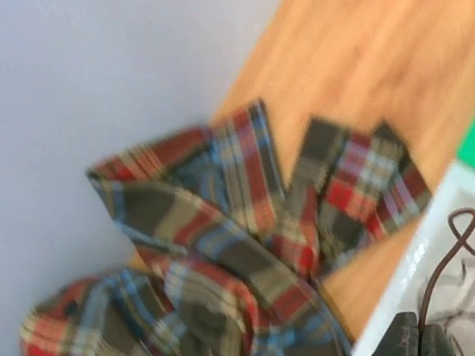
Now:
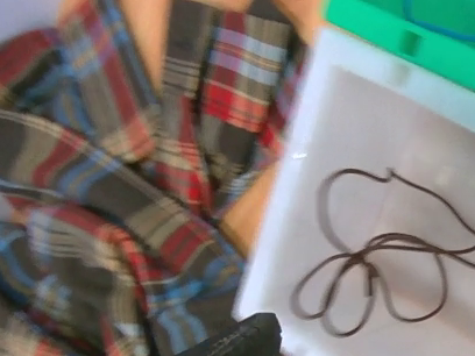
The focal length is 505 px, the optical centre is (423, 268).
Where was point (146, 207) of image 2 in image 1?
[265, 269]
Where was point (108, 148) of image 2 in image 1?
[237, 219]
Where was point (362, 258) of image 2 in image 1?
[445, 329]
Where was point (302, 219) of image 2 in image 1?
[414, 289]
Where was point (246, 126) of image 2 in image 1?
[358, 215]
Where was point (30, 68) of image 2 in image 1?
[187, 154]
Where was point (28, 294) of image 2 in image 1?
[147, 329]
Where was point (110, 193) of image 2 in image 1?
[237, 255]
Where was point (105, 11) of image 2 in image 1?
[256, 120]
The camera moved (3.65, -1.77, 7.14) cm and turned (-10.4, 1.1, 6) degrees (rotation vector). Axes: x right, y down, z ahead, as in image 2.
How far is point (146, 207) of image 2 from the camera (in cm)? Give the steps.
Same point in image 1: (265, 269)
Lens distortion: small
Corrected for the turn = (265, 269) rotated by (10.4, -1.1, -6) degrees = (248, 194)
Parallax in x = 248 - 146 = 102 px
Pixels from centre = 248 - 423 = -175 px
Depth = (focal length × move right - pixels from centre × move ahead) / parallax = (505 × 3.65 - (-175) × 7.14) / 102 = (1843.25 - (-1249.5)) / 102 = 3092.75 / 102 = 30.3 cm
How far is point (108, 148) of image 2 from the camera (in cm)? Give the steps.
Same point in image 1: (237, 219)
Lens distortion: small
Corrected for the turn = (237, 219) rotated by (10.4, -1.1, -6) degrees = (211, 145)
Parallax in x = 211 - 108 = 103 px
Pixels from centre = 211 - 423 = -212 px
Depth = (focal length × move right - pixels from centre × move ahead) / parallax = (505 × 3.65 - (-212) × 7.14) / 103 = (1843.25 - (-1513.68)) / 103 = 3356.93 / 103 = 32.6 cm
